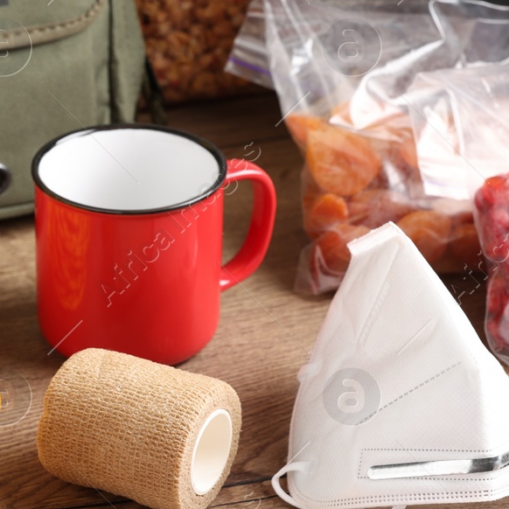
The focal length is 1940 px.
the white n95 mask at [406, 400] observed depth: 77.7 centimeters
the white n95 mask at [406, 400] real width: 10.2 centimeters
